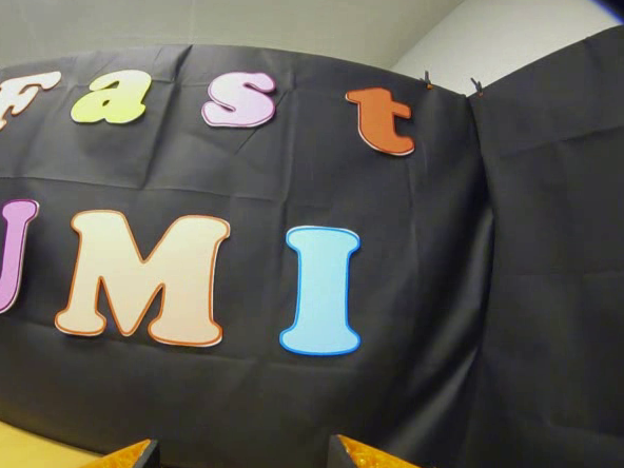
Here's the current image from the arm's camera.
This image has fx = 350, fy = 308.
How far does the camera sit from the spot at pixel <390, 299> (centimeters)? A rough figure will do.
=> The camera is 72 cm from the spot at pixel <390, 299>.
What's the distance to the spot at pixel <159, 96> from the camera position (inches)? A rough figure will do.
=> Approximately 32 in.
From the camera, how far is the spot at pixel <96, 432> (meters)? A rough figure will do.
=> 0.48 m.
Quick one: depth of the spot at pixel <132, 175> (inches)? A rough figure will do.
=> Roughly 28 in from the viewpoint.
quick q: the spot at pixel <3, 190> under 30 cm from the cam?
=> no
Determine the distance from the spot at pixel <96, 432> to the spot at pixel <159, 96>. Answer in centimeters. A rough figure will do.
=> About 98 cm, straight-line.
